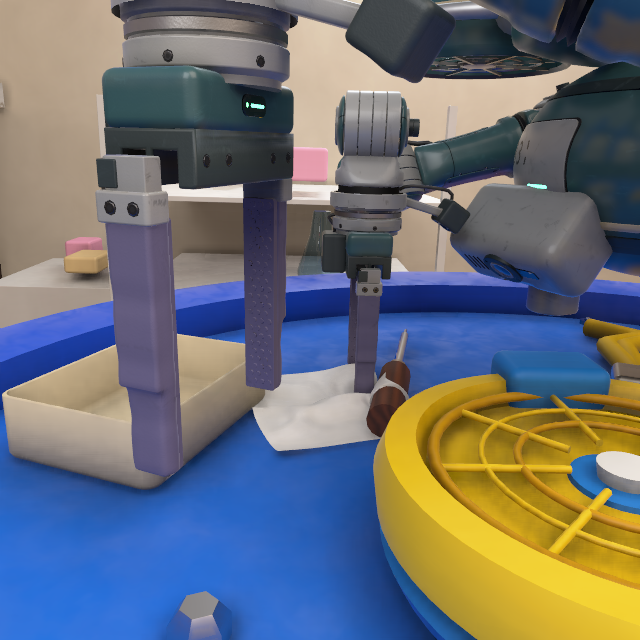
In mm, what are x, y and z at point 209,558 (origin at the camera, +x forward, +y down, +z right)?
(328, 134, -62)

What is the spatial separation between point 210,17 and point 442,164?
55.1cm

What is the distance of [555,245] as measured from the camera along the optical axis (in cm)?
48.1

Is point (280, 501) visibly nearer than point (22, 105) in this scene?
Yes

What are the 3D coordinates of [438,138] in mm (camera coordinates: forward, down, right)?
(2560, -796, 520)

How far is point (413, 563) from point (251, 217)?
0.18 m

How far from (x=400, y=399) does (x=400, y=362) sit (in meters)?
0.08

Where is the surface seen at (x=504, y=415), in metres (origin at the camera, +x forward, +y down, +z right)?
(0.387, 0.063, 0.122)

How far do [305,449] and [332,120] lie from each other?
2292mm

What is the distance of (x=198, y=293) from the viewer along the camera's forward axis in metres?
0.76

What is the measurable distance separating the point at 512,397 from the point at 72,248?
2.14 meters

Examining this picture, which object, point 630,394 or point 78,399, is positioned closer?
point 630,394

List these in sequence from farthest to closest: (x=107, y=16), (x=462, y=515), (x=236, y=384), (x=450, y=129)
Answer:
(x=107, y=16), (x=450, y=129), (x=236, y=384), (x=462, y=515)

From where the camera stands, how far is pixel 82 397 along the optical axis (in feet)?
1.63

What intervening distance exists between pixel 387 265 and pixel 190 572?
0.30 m

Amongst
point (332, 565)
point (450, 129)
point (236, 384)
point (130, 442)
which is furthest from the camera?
point (450, 129)

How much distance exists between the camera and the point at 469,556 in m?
0.23

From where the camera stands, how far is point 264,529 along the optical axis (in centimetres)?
35.5

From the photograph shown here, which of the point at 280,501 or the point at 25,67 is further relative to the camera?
the point at 25,67

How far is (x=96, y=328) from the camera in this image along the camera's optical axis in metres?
0.61

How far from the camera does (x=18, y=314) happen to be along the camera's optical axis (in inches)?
79.43

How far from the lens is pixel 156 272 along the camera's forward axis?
202 mm

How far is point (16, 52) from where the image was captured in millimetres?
2436
